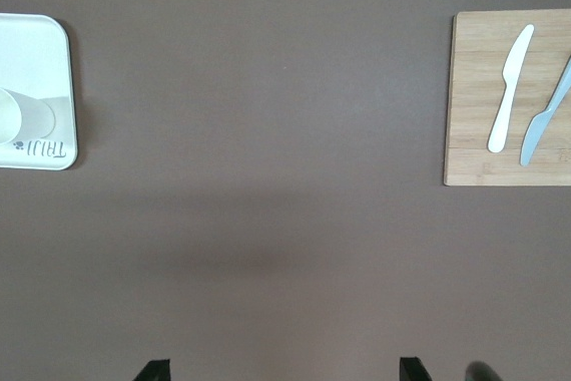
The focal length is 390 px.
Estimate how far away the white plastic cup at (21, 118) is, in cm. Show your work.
Physical size: about 6.2 cm
Endpoints: (21, 94), (21, 140)
Size in the image = 140 - 94 = 46 px
Distance from the camera = focal length * physical size / size in the image = 390 * 6.2 / 46 = 52.6 cm
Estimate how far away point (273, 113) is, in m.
0.58
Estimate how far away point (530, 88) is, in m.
0.54
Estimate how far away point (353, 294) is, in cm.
63.0
